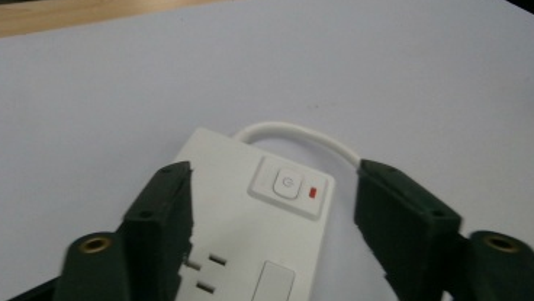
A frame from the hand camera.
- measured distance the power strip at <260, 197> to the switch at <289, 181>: 19 mm.
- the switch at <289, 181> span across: 13 mm.
